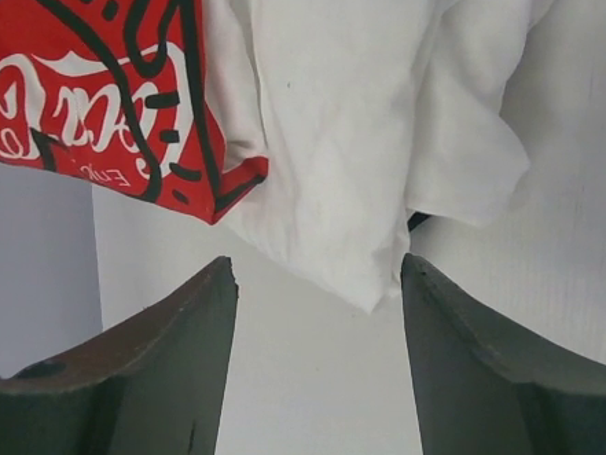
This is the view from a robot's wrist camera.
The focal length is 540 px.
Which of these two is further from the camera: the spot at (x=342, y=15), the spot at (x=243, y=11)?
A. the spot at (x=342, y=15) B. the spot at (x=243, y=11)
B
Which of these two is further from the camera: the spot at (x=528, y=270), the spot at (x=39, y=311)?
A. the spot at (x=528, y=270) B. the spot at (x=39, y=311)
B
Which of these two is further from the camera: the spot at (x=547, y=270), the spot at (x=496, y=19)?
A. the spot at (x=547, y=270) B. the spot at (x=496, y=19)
A
